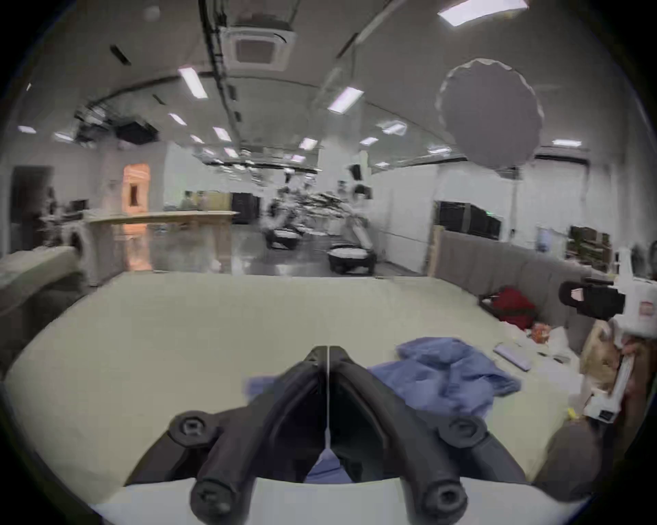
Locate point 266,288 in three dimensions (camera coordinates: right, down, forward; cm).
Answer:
(-28.3, 11.5, 84.8)

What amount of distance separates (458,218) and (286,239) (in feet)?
12.18

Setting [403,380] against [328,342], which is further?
[328,342]

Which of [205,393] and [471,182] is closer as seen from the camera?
[205,393]

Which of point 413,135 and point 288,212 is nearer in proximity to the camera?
point 288,212

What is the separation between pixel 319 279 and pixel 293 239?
2.84m

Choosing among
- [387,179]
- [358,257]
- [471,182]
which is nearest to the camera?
[358,257]

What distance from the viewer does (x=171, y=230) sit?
16.494 ft

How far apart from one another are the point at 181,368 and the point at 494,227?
19.313 ft

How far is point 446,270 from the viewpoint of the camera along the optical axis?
1.15m

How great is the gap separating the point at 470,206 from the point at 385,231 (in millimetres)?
2098

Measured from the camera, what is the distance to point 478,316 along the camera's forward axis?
0.70m

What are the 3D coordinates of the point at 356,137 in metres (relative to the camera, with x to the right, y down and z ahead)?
(0.914, -4.072, 5.434)

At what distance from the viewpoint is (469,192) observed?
5.45 metres

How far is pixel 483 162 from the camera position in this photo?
3.246ft

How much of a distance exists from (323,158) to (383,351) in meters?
6.15

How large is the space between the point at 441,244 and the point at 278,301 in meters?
1.12

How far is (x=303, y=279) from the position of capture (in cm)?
101.6

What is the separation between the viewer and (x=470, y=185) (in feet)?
17.63

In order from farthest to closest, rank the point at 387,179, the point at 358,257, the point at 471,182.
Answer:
1. the point at 471,182
2. the point at 387,179
3. the point at 358,257

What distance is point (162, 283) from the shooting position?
690 millimetres

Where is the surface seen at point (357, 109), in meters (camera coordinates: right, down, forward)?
(0.974, -5.135, 5.126)

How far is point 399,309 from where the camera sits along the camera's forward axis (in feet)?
2.51
